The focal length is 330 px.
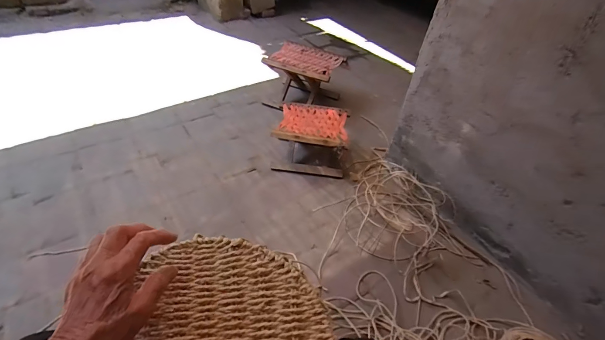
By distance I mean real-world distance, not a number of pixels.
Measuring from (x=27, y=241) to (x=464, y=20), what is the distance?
4.643 ft

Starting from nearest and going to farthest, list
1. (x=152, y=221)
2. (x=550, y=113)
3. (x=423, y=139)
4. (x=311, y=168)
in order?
(x=550, y=113) < (x=152, y=221) < (x=423, y=139) < (x=311, y=168)

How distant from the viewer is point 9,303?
2.908 ft

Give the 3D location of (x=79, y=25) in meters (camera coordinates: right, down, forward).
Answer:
(-1.550, -1.005, 2.306)

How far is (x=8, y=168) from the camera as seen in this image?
3.876ft

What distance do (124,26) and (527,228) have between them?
2.615 metres

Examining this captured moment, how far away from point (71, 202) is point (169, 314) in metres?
0.966

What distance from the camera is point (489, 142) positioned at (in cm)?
99.7

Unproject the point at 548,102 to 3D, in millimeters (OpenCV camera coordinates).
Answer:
(607, -166, 818)

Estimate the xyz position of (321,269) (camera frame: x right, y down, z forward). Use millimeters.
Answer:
(57, 303, 1013)

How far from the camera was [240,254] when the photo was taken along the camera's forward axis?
0.404 metres

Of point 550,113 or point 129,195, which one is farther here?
point 129,195

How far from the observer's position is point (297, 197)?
1.235 meters

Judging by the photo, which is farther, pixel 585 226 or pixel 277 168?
pixel 277 168

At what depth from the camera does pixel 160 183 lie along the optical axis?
1.215 m

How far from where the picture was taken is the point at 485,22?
2.890ft

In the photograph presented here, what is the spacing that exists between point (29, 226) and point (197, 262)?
37.26 inches

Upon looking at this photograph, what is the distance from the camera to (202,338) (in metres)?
0.364

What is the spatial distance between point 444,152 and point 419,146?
10.2 centimetres

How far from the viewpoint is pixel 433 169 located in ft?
3.931

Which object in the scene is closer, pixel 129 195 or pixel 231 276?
pixel 231 276

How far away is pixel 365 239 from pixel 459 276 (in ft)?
1.042

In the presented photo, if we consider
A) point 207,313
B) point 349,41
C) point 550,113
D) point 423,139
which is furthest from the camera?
point 349,41
